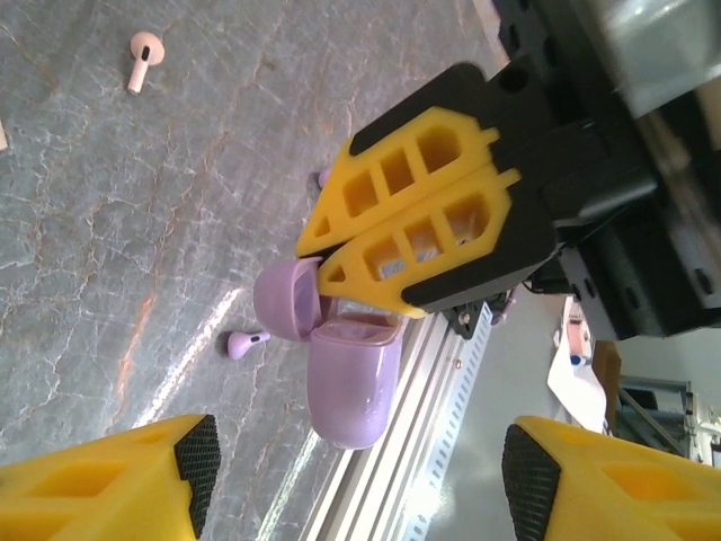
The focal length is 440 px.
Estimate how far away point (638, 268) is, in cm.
10.8
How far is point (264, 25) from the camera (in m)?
0.30
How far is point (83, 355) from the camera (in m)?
0.21
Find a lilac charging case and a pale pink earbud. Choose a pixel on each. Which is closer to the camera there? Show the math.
Lilac charging case: pixel (354, 357), depth ≈ 10.0 cm
Pale pink earbud: pixel (147, 45), depth ≈ 22.5 cm
Comparison: 10.0 < 22.5
Closer to the camera: lilac charging case
